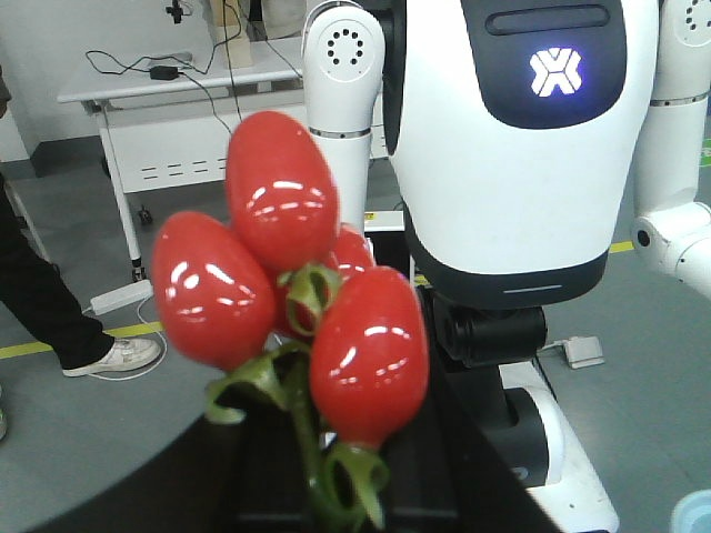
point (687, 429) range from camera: 151.6 centimetres
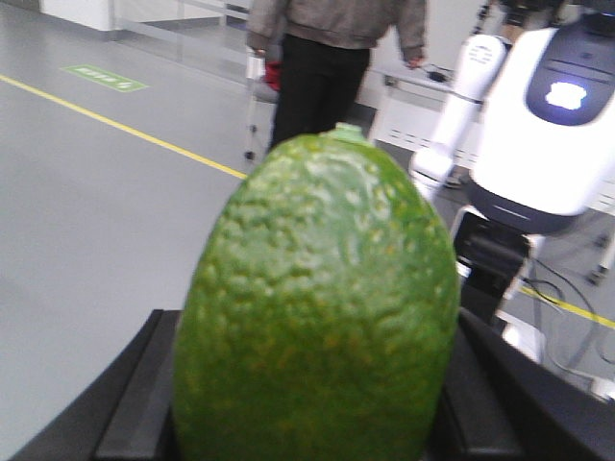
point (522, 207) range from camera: 108.0 centimetres
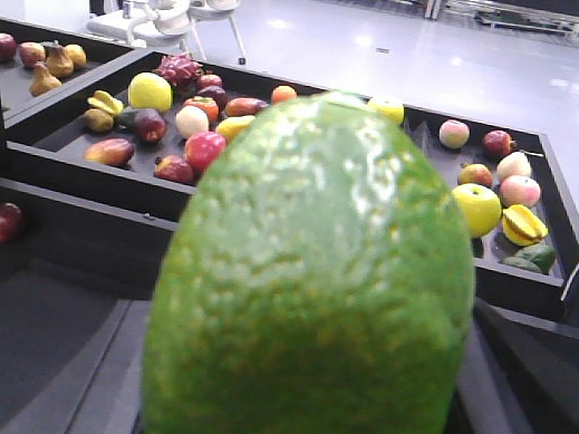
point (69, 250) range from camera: 94.3 centimetres
